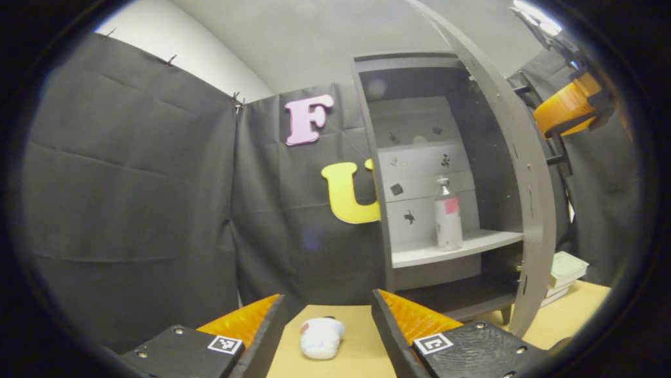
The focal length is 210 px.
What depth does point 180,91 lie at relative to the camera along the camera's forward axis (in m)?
0.793

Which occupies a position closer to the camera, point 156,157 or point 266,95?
point 156,157

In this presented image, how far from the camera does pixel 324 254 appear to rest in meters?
0.936

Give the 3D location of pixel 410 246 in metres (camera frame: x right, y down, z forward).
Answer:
(0.239, 0.204, 0.604)

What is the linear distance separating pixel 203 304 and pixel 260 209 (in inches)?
25.05

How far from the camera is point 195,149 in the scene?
895mm

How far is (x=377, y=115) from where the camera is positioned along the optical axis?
83.4 centimetres

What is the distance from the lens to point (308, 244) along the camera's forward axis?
96.0 cm

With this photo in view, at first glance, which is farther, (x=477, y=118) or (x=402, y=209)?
(x=402, y=209)

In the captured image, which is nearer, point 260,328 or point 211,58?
point 260,328

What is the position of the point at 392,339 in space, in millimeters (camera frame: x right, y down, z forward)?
(30, 89, 79)

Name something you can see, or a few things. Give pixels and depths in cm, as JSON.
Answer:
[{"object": "shelf", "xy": [467, 246], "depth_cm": 43.6}, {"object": "bottle", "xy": [448, 214], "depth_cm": 45.0}]

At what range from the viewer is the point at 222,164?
1065 mm

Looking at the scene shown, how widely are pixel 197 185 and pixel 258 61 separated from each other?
2.337 metres

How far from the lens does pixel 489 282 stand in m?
0.489

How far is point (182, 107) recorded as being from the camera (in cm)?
81.0

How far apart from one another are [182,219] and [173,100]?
70.2cm

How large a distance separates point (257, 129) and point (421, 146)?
96.6 cm
